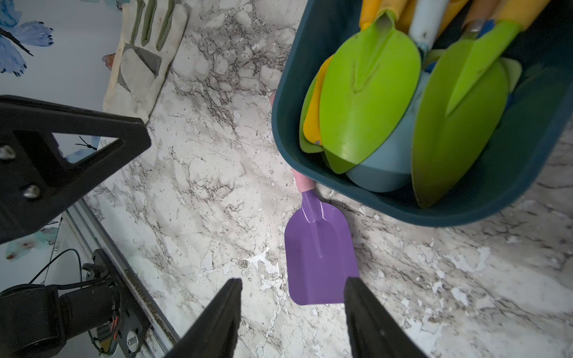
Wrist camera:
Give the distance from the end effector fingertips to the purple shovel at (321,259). 4.4 inches.
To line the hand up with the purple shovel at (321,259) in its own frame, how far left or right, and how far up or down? Right 1.3 inches; down 2.7 inches.
